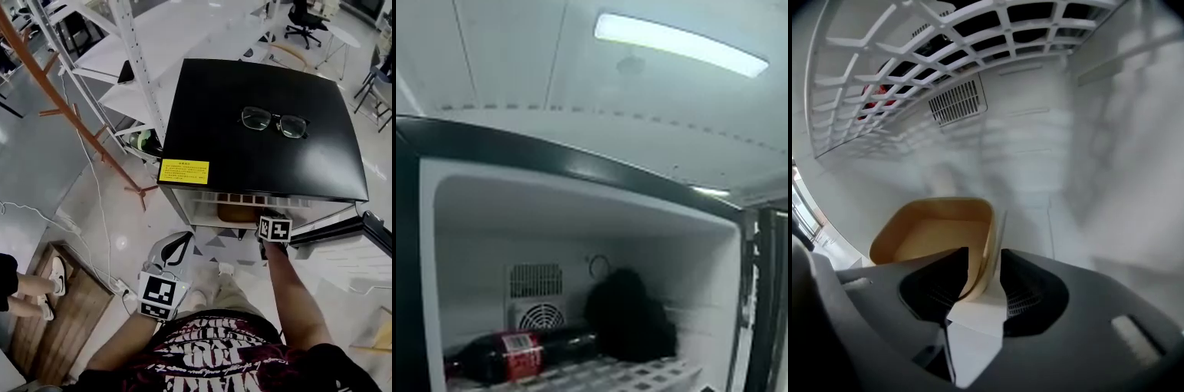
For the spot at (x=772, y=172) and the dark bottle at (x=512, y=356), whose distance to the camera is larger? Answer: I think the spot at (x=772, y=172).
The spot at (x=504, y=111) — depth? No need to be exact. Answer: The depth is 10 ft.
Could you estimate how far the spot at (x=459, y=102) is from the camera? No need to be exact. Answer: Somewhere near 10 ft.
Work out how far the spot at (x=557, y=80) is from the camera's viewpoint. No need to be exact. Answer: About 9 ft from the camera.
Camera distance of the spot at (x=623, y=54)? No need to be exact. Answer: About 8 ft.
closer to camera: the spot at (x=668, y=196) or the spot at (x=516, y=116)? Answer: It looks like the spot at (x=668, y=196) is nearer.
